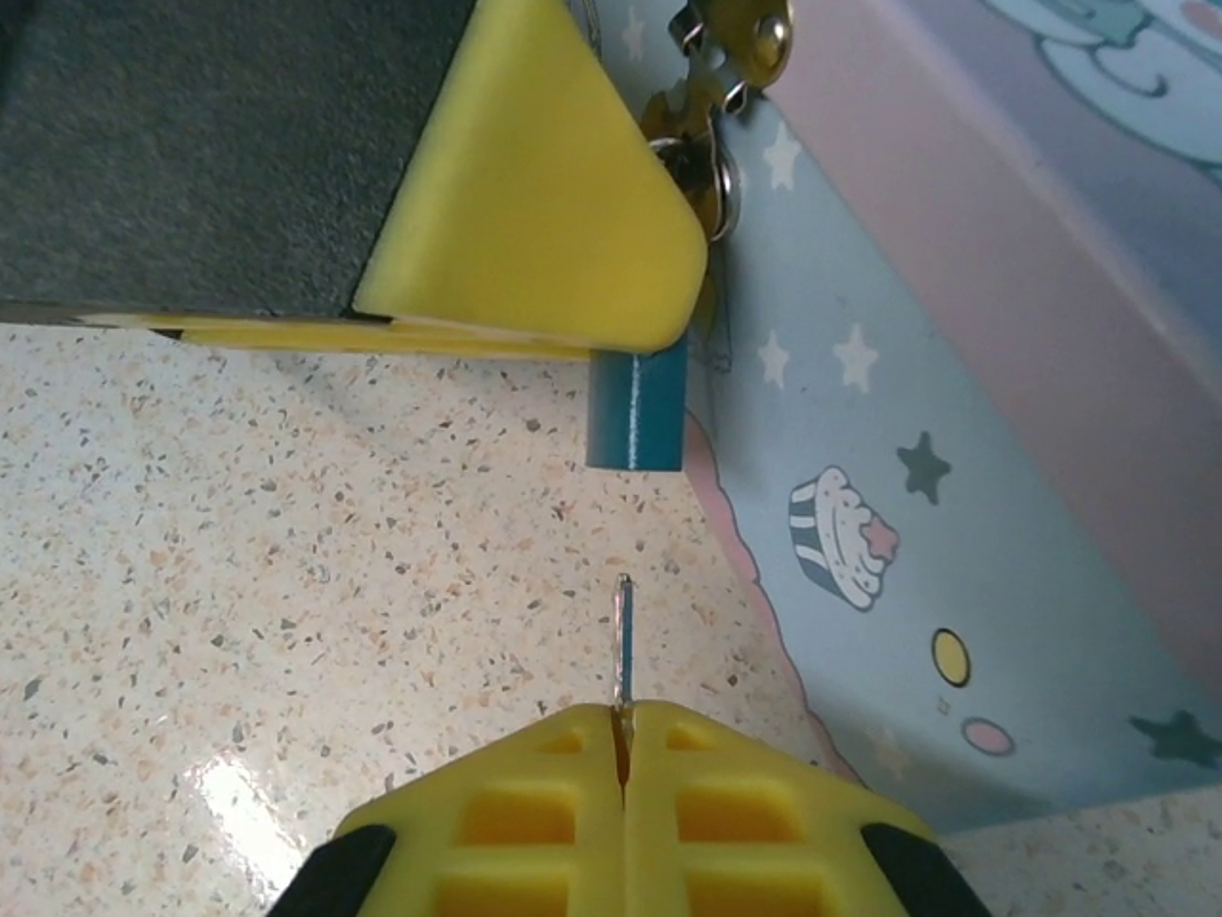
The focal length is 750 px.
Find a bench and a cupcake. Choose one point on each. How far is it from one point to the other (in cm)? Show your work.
Bench: pixel (287, 554), depth ~ 18.3 cm
Cupcake: pixel (848, 535), depth ~ 9.7 cm
Gap across the image ~ 11.1 cm
Depth gap = 18.3 - 9.7 = 8.6 cm
Distance = sqrt(gap across the image**2 + depth gap**2) = sqrt(11.1**2 + 8.6**2) = 14.0 cm
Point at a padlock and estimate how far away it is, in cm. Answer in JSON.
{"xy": [634, 411], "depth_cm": 9.3}
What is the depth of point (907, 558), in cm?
8.7
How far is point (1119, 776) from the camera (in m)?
0.07
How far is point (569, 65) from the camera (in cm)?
6.8
